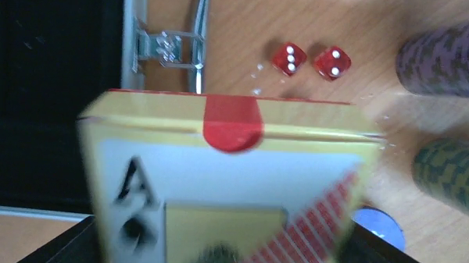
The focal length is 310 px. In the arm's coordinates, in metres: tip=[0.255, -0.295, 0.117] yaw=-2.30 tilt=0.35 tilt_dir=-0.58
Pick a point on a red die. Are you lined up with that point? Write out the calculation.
Red die: pixel (289, 57)
Going straight down, the gripper lands at: (218, 234)
Error right in the picture ≈ 0.036 m
Error up in the picture ≈ 0.065 m
Picture right, in the arm's axes = (cos(yaw), sin(yaw)) = (cos(-2.30), sin(-2.30)) = (-0.666, -0.746)
Picture up, in the arm's axes = (-sin(yaw), cos(yaw)) = (0.746, -0.666)
Move = error right · picture right + error up · picture up = 0.036 · (-0.666, -0.746) + 0.065 · (0.746, -0.666) = (0.025, -0.070) m
Target = tip + move = (0.255, -0.295) + (0.025, -0.070) = (0.280, -0.365) m
Distance to move = √(0.025² + (-0.070)²) = 0.074 m
Lined up (within 0.02 m)? 0.074 ≥ 0.02, so no
